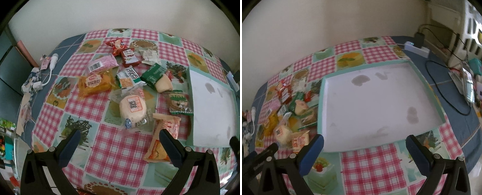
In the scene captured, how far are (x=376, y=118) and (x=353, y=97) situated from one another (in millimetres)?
87

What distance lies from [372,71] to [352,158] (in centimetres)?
25.7

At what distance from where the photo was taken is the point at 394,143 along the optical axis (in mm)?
187

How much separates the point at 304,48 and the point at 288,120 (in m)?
0.41

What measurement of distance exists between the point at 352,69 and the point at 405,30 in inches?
17.91

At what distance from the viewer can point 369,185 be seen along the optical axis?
0.13 m

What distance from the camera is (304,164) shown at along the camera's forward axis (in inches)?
2.18

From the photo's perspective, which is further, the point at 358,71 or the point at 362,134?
the point at 358,71

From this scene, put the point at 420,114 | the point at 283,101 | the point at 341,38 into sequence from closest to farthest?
the point at 420,114 < the point at 283,101 < the point at 341,38

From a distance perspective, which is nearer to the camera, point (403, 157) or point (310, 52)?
point (403, 157)

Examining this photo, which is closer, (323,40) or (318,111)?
(318,111)

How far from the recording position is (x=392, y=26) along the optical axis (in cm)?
43.2

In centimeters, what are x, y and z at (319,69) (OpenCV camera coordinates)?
(-18.0, -12.1, 37.9)

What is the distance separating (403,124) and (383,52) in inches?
12.16

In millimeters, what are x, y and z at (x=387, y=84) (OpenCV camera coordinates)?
(72, -38, 276)

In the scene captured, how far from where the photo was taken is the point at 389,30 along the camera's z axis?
17.83 inches

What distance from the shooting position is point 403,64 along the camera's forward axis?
0.989 ft

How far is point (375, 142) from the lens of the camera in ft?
0.63

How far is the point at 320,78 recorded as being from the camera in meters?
0.34

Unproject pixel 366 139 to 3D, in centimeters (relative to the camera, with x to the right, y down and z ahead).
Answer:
(1.0, 9.1, 19.9)

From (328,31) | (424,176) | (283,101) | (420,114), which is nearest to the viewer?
(424,176)

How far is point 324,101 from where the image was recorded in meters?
0.27

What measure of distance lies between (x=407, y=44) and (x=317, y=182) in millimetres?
576
